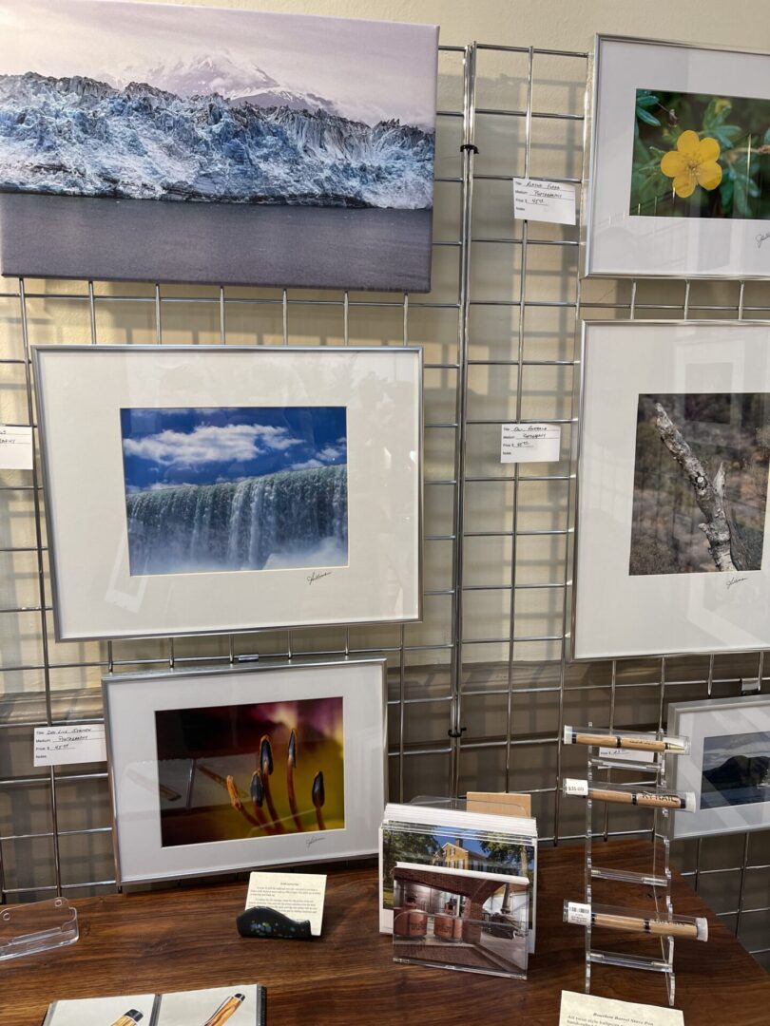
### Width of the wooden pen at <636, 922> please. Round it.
~0.02 m.

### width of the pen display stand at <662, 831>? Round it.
~0.09 m.

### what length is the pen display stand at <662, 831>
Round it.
~0.29 m.

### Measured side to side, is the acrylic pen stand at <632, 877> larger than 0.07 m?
Yep.

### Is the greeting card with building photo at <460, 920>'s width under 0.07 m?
Nope.

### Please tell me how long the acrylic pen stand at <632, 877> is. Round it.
~0.30 m.

